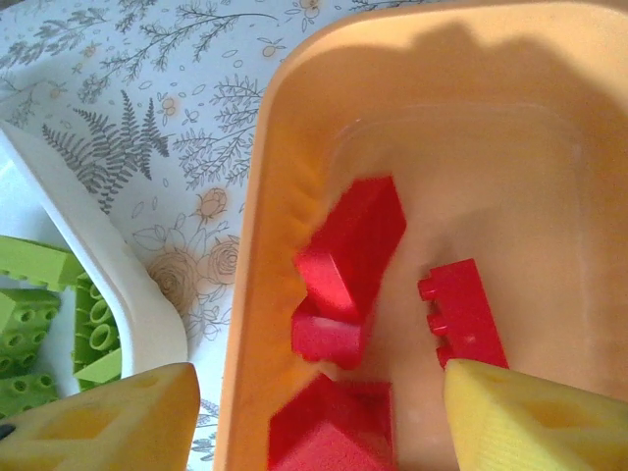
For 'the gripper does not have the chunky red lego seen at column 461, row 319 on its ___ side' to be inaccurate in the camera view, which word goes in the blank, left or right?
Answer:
Right.
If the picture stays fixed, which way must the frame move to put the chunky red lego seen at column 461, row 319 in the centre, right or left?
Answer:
Right.
